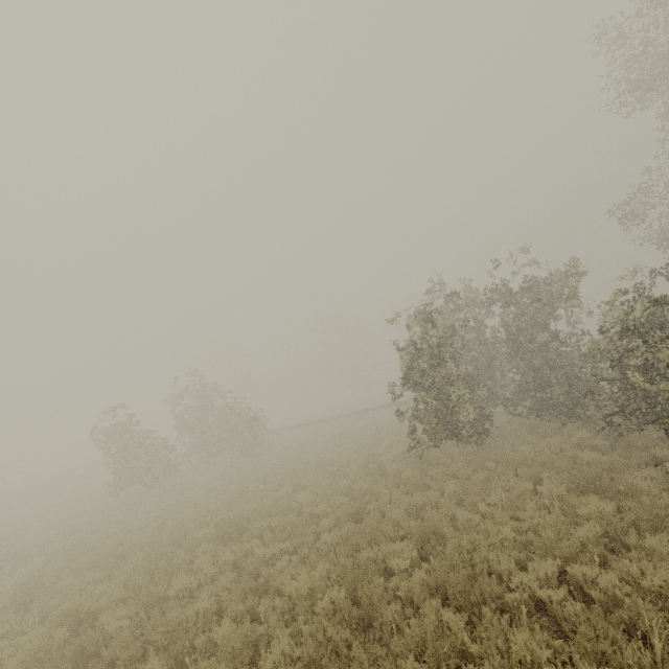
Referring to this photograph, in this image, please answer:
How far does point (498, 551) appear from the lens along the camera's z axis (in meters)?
6.42

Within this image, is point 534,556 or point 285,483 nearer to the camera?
point 534,556

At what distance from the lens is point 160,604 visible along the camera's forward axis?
6727 mm

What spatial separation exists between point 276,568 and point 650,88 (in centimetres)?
2181

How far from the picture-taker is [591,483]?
799 centimetres

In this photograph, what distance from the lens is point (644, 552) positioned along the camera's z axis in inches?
217

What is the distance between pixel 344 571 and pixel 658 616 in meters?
4.77

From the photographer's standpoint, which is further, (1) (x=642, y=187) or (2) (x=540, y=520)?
(1) (x=642, y=187)

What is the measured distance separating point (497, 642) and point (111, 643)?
7.08m

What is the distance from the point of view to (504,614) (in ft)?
17.2

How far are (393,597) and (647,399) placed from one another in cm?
808

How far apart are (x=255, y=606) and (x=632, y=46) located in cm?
2418

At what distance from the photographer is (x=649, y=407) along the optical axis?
27.6 feet

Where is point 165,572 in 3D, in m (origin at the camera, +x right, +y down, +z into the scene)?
(-4.35, 6.12, 8.61)

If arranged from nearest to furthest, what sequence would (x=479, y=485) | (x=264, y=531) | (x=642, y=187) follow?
(x=479, y=485) < (x=264, y=531) < (x=642, y=187)

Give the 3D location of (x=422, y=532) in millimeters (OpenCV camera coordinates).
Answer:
(1926, 4319, 7293)

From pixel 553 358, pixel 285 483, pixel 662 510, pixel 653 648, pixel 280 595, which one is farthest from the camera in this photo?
pixel 285 483

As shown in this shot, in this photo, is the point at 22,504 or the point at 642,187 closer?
the point at 642,187

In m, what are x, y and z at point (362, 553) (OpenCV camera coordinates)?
(0.61, 4.80, 7.33)

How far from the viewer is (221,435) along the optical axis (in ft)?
80.3

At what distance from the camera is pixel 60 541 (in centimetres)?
1328

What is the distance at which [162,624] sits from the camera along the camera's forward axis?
628 cm

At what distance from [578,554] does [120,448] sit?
22.7 metres
